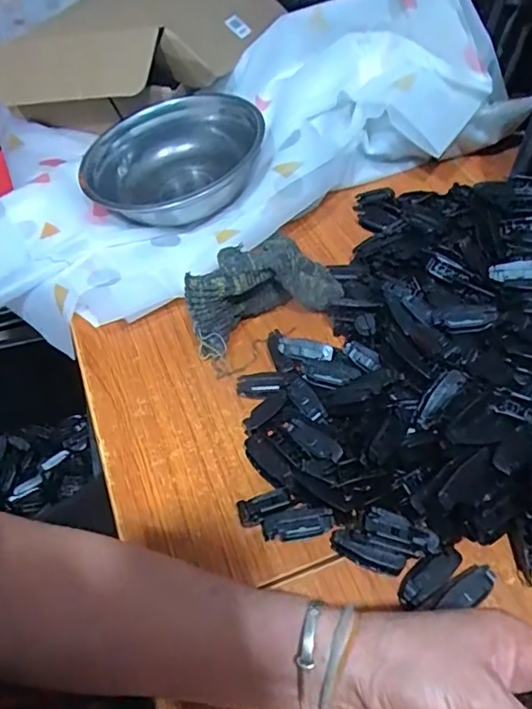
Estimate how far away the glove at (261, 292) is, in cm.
49.3
